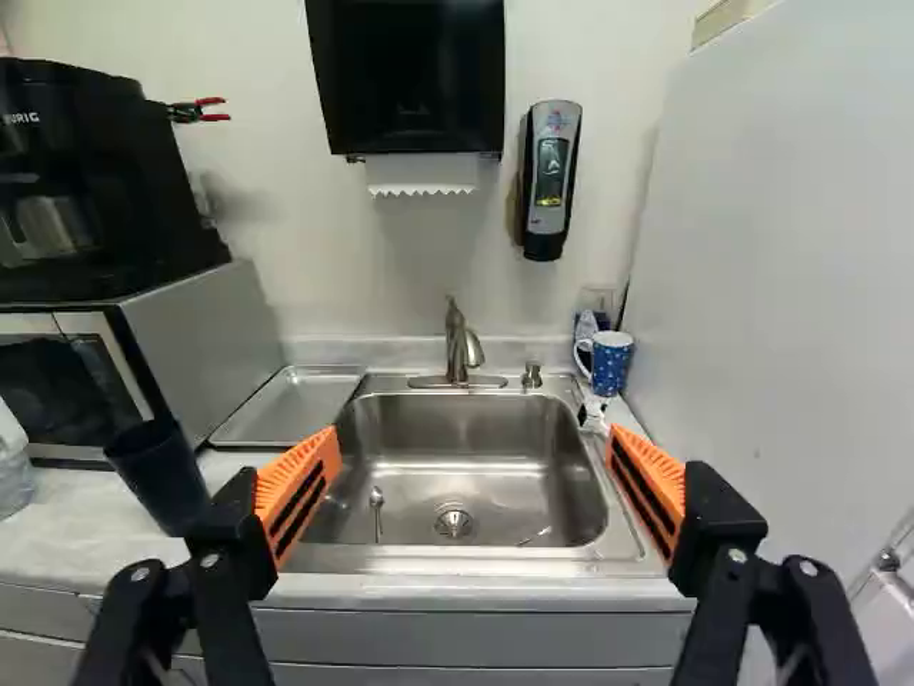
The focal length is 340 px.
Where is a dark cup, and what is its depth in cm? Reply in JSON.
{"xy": [150, 453], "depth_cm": 44.4}
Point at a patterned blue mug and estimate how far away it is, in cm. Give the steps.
Position in the image: (610, 346)
Edges: (594, 392), (609, 332)
Span in pixels = sqrt((609 - 594)^2 + (392 - 332)^2) = 62 px
True span ≈ 14.8 cm
Depth = focal length * true span / span in pixels = 340 * 14.8 / 62 = 81.2 cm
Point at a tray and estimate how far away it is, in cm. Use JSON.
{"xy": [303, 399], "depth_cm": 84.8}
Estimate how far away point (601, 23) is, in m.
0.62
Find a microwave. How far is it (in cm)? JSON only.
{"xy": [182, 350], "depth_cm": 61.2}
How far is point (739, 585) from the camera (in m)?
0.10
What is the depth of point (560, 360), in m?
0.95
